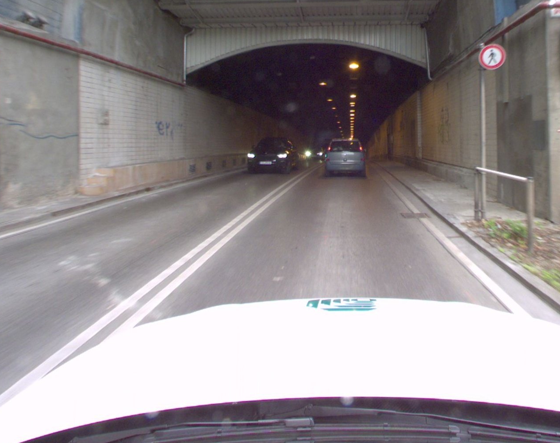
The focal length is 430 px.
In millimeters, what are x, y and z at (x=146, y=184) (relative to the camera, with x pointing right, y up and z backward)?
(-3958, 1164, -13616)

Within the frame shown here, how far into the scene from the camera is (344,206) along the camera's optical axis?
31.5 ft

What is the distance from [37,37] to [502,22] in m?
9.68

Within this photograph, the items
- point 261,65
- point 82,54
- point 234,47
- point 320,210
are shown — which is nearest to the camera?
point 320,210

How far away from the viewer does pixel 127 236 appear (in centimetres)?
719

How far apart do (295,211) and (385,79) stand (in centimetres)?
1509

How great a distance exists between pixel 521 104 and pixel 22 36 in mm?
9954

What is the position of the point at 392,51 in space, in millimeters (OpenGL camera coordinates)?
(4349, 6443, -15468)

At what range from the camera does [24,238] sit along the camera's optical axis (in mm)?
7331

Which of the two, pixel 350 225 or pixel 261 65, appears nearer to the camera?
pixel 350 225

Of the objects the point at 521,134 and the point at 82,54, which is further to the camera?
the point at 82,54

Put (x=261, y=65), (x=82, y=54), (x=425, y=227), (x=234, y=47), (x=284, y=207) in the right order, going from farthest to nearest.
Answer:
(x=261, y=65) → (x=234, y=47) → (x=82, y=54) → (x=284, y=207) → (x=425, y=227)

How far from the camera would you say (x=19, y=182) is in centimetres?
945

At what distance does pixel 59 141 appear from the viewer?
34.4ft

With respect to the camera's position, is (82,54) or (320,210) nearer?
(320,210)

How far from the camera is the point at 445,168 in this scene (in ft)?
44.2

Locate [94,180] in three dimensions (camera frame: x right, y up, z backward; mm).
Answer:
(-4664, 1116, -11644)

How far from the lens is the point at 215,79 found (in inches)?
768

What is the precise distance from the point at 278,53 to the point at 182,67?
4.01m

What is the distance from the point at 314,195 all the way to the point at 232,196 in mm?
2138

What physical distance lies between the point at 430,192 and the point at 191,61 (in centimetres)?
1104

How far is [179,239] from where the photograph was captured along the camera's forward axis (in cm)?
689

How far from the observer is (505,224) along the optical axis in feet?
20.0
